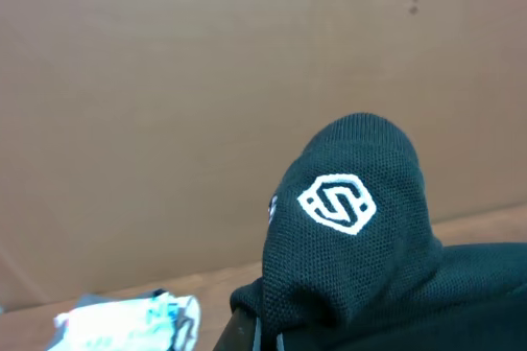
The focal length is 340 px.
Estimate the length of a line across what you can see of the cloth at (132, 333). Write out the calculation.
True size ≈ 26.6 cm
Endpoints: (56, 333), (196, 333)
Size in the image = 196 − 56 = 140 px
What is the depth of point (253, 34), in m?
0.55
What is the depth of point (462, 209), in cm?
94.6
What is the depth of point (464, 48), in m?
0.66
